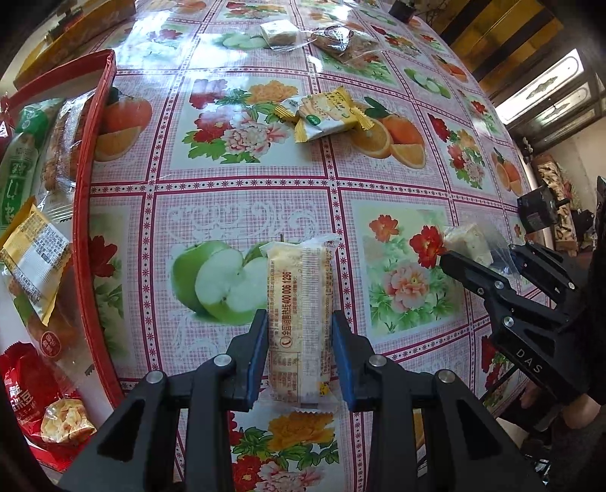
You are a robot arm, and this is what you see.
Measured from the camera, the long pale-yellow wrapped snack bar @ x=299, y=287 is 109 mm away.
The difference in camera distance, the point at x=475, y=209 minus the point at x=297, y=187, is 42 mm.
The depth of the point at x=223, y=159 is 136 mm.
From where the picture was taken, the point at x=159, y=89 is about 126 mm away.
The point at x=325, y=429 sits 117 mm from the camera.
The estimated depth of the point at x=257, y=446 from the camera is 106 mm.
Judging by eye, the point at x=251, y=277 is 128 mm from the camera.
